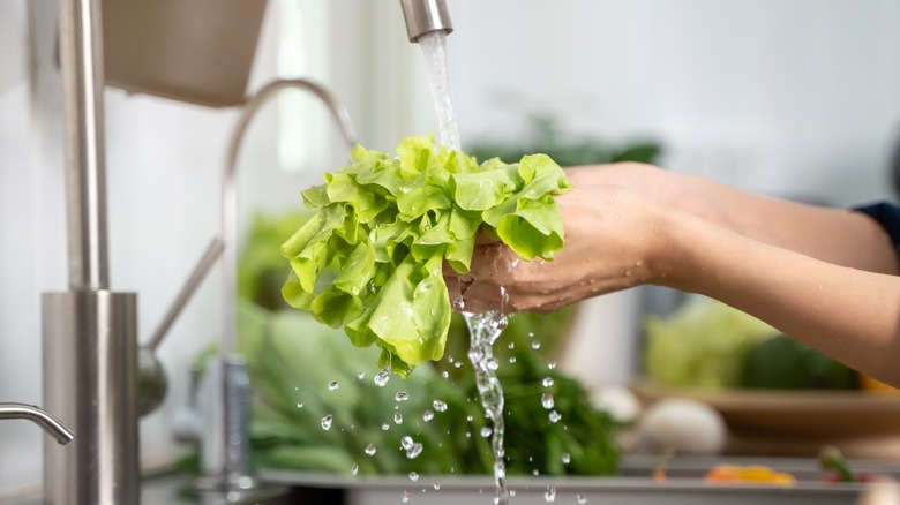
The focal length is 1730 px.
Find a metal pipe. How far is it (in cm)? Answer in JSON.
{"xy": [232, 366], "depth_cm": 133.4}
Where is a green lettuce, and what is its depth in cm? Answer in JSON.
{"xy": [412, 240], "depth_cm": 98.1}
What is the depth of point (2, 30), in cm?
123.7
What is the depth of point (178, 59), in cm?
130.1
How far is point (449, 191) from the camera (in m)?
0.99
